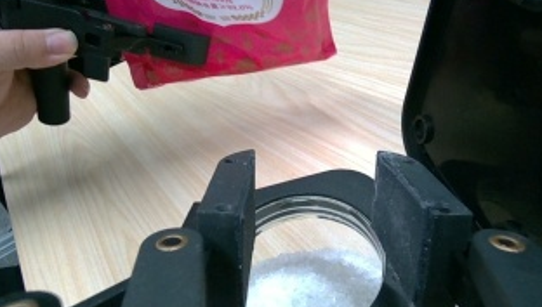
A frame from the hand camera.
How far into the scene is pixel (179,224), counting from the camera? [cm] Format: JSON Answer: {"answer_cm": 26.1}
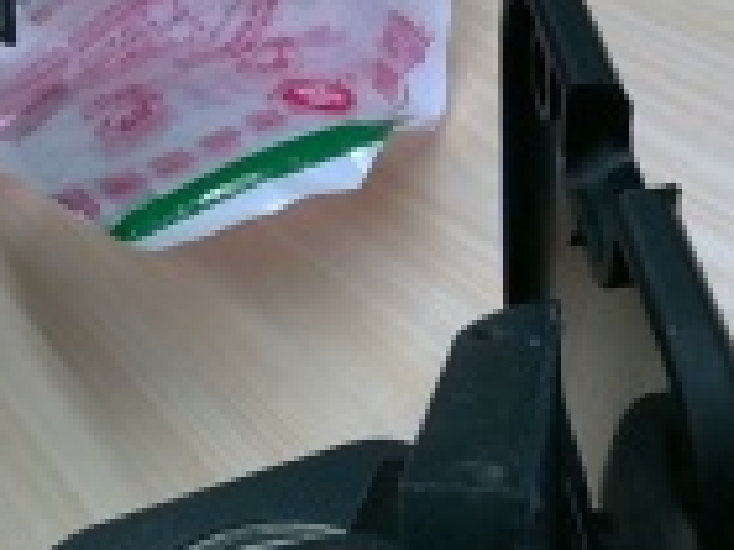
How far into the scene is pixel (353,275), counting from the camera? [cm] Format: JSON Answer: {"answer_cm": 31.6}
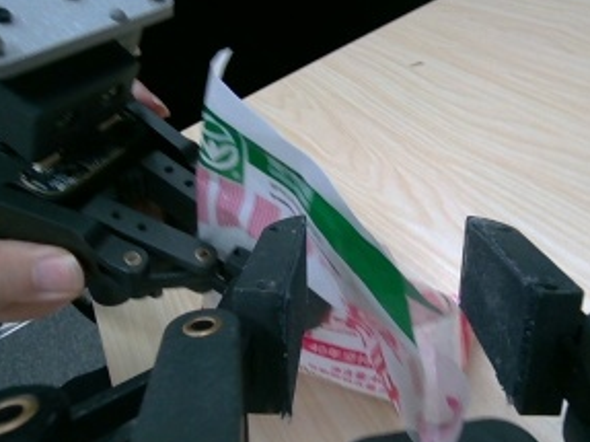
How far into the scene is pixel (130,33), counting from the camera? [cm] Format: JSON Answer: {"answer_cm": 14.9}
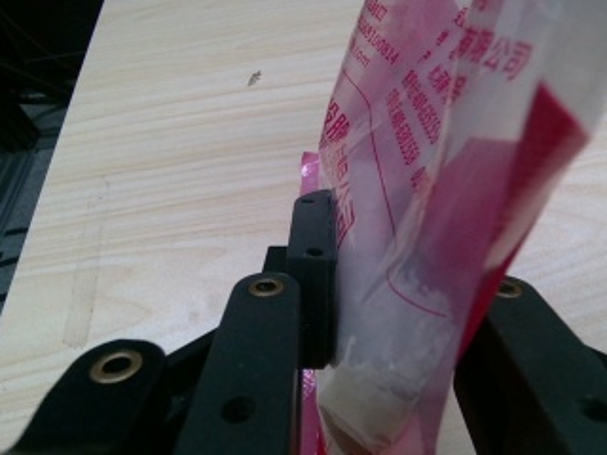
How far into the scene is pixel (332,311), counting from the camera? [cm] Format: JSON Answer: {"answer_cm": 8.4}
